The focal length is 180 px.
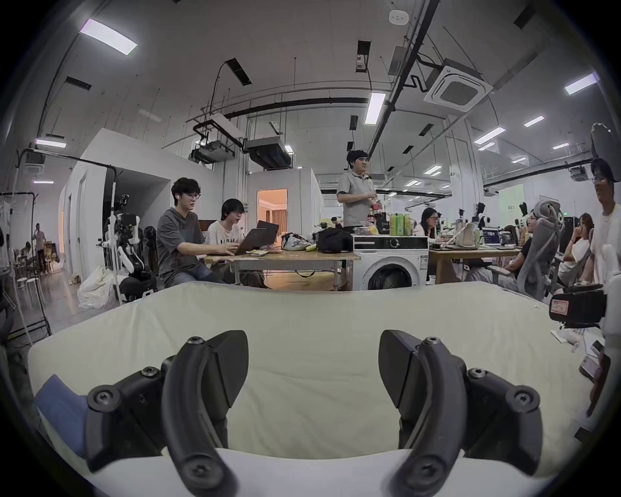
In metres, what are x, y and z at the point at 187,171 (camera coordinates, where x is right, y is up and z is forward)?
(-3.523, 2.216, 4.215)

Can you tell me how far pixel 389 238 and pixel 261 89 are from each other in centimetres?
511.2

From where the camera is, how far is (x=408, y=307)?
0.67 metres

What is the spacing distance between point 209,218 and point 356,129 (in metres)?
6.56

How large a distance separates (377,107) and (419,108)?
3.36 metres

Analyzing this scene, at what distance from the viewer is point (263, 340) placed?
1.550 feet

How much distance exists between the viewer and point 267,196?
648.1 cm

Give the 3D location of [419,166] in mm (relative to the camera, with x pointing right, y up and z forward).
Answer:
(4925, 3753, 6906)

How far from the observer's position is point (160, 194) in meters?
3.69

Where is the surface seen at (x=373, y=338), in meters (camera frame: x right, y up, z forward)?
(0.179, -0.259, 0.472)

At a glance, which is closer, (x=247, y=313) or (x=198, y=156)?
(x=247, y=313)

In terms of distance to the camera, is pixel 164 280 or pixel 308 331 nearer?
pixel 308 331

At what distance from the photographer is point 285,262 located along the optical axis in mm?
1238

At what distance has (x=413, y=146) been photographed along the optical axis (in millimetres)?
6840

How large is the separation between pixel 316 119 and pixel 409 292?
22.899 feet

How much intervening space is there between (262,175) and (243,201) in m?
1.17

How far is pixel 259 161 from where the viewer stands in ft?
17.15

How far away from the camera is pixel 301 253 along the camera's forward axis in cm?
118.1

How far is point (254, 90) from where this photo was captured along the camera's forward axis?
11.869ft

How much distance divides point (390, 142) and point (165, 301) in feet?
30.25

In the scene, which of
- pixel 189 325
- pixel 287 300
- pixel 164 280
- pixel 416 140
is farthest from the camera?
pixel 416 140

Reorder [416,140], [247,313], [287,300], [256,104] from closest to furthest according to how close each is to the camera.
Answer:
[247,313], [287,300], [256,104], [416,140]

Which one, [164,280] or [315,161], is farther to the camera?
[315,161]
